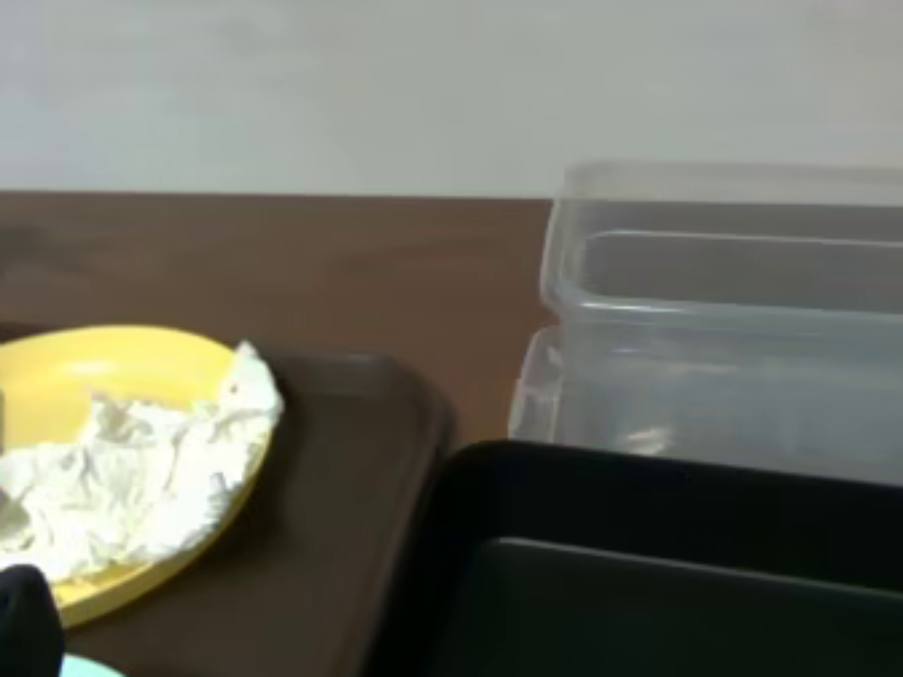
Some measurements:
**Question:** How big is the sideways gap from the hand to the plate at [28, 382], and which way, in cm?
**Answer:** The lateral offset of the plate at [28, 382] from the gripper fingertips is 21.1 centimetres left.

**Question:** How far does the TCP still need to travel forward to reach the level of the plate at [28, 382], in cm?
**Answer:** The remaining forward travel before the fingers are even with the plate at [28, 382] is 28.8 centimetres.

